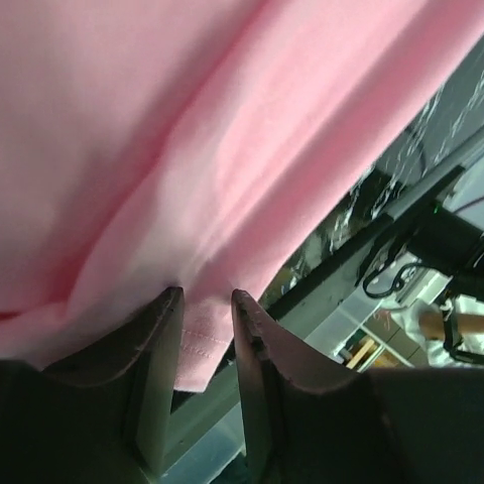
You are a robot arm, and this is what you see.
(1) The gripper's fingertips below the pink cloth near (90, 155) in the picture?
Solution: yes
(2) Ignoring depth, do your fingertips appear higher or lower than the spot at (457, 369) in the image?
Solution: higher
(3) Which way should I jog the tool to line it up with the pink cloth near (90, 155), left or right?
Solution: left
